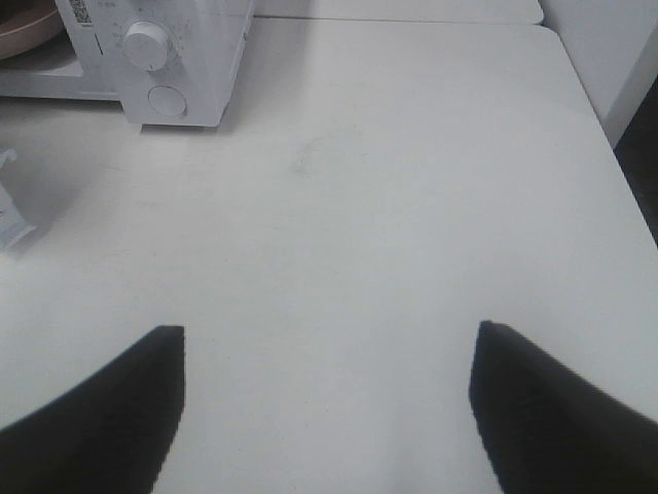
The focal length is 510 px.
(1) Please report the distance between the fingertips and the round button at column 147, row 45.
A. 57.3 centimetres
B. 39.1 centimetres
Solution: B. 39.1 centimetres
